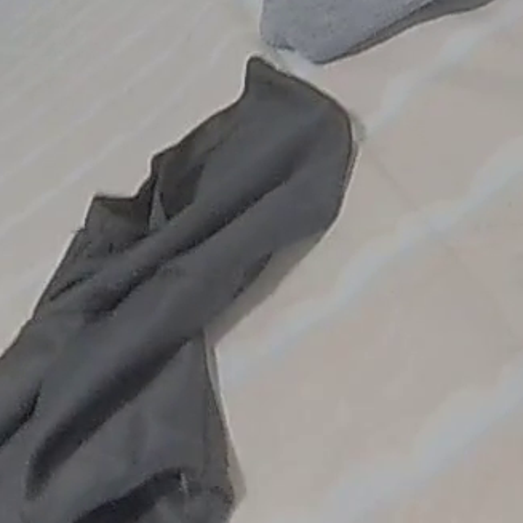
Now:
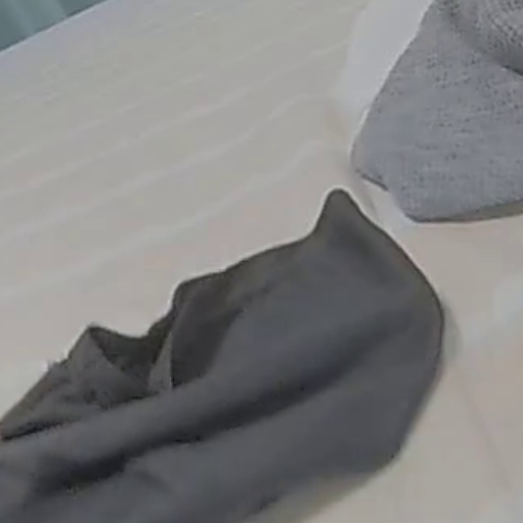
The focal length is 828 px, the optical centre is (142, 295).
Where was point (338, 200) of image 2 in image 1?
[257, 65]
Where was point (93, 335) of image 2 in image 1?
[99, 202]
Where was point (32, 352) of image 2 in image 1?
[54, 239]
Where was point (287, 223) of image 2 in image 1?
[222, 94]
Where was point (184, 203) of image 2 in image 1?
[139, 109]
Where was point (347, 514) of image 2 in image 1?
[312, 258]
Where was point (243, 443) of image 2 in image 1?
[228, 235]
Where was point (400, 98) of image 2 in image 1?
out of view
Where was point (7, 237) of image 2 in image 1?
out of view
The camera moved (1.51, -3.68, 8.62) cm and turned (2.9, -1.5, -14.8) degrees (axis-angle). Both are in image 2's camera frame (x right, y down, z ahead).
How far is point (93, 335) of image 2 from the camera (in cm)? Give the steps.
Match in image 1: (99, 202)
Lens distortion: small
With the camera's turn undone = (99, 202) rotated by (-2.9, 1.5, 14.8) degrees = (140, 239)
Shift in y = 239 - 335 = -96 px
Pixels from centre = 239 - 295 = -56 px
Depth = (focal length * move down - pixels from centre * move ahead) / shift = (828 * (-3.68) - (-56) * 8.62) / (-96) = (-3047.04 - (-482.72)) / (-96) = -2564.32 / (-96) = 26.7 cm
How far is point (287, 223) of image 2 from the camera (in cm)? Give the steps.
Match in image 1: (222, 94)
Lens distortion: small
With the camera's turn undone = (222, 94) rotated by (-2.9, 1.5, 14.8) degrees = (286, 166)
Shift in y = 166 - 223 = -57 px
Pixels from centre = 166 - 295 = -129 px
Depth = (focal length * move down - pixels from centre * move ahead) / shift = (828 * (-3.68) - (-129) * 8.62) / (-57) = (-3047.04 - (-1111.98)) / (-57) = -1935.06 / (-57) = 33.9 cm
